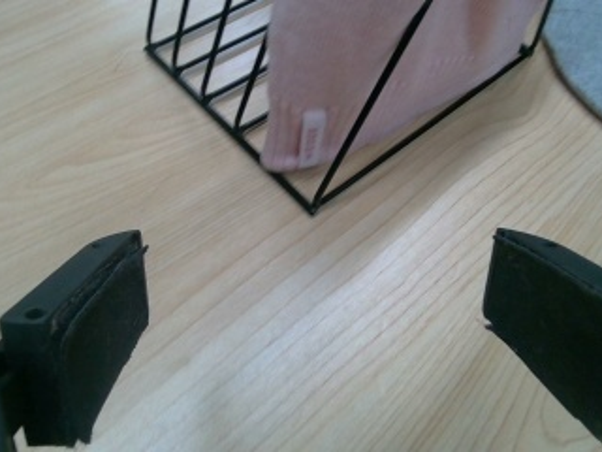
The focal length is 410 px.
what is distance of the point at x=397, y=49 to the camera ~15.1 cm
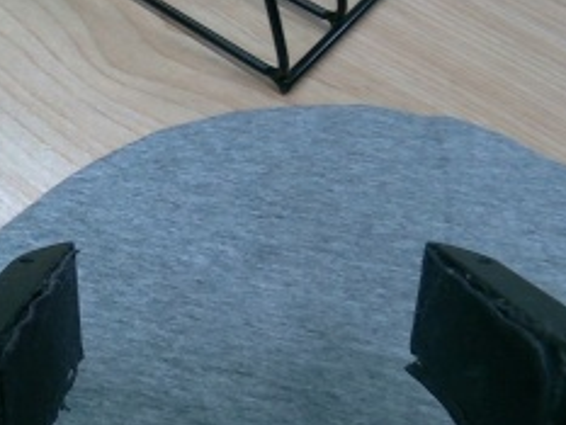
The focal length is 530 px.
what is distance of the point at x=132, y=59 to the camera ~16.8 cm
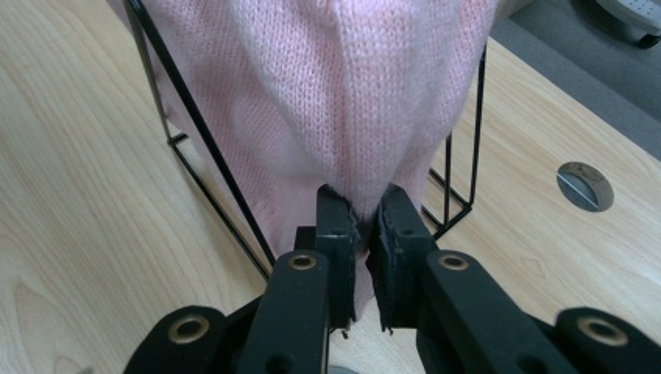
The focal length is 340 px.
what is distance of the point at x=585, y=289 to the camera ~24.9 cm
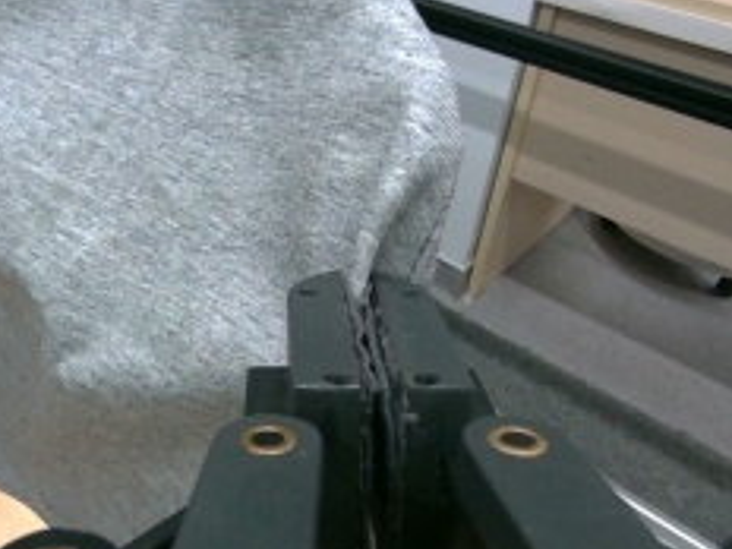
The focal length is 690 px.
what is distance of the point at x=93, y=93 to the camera ~16.3 cm
